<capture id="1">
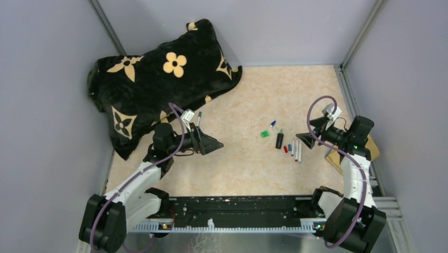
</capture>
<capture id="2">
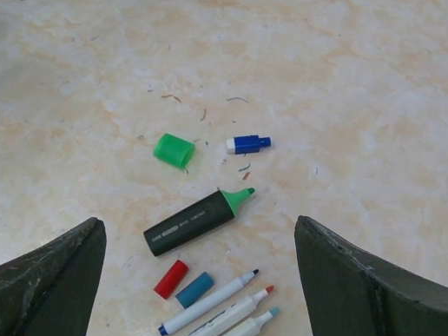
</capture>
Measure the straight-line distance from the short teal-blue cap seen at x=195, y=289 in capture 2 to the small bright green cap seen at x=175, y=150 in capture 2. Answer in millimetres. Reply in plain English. Between the short teal-blue cap seen at x=195, y=289 in capture 2 and the small bright green cap seen at x=175, y=150 in capture 2, the distance is 123 mm.
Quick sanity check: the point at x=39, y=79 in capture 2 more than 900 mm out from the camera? Nope.
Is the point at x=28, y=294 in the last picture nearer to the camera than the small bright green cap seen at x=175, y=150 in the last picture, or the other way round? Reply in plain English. Between the small bright green cap seen at x=175, y=150 in the last picture and the point at x=28, y=294 in the last picture, the one more in the foreground is the point at x=28, y=294 in the last picture.
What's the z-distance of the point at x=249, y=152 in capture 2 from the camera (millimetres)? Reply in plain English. The distance from the camera to the point at x=249, y=152 in capture 2 is 347 mm.
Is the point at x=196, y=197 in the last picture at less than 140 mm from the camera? Nope.
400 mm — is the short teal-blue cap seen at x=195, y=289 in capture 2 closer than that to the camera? Yep.
